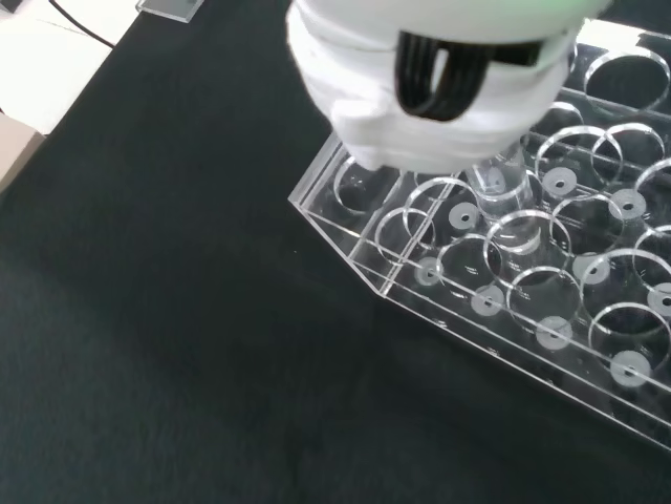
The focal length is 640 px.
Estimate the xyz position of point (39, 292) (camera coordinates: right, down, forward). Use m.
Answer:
(-0.144, 0.019, 0.312)

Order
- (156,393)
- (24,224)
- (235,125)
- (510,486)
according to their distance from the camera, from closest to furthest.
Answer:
1. (510,486)
2. (156,393)
3. (235,125)
4. (24,224)

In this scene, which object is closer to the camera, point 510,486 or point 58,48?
point 510,486

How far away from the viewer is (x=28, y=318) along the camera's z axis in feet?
1.009

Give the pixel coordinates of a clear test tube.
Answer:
[503, 193]

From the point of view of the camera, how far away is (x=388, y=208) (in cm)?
21.2

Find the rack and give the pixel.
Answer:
(545, 305)

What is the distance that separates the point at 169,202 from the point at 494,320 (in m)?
0.165

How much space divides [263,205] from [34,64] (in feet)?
6.026

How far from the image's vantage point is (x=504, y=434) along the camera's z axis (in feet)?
0.664

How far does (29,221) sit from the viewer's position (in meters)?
0.336

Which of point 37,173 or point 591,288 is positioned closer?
point 591,288

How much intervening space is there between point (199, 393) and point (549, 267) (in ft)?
0.460

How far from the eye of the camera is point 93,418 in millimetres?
268

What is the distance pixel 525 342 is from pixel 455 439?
0.127 ft

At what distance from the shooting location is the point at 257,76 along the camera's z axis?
313 millimetres

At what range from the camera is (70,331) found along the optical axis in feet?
0.963

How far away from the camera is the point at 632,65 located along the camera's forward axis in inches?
9.20

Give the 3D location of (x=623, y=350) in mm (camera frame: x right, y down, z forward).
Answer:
(86, 30, 196)
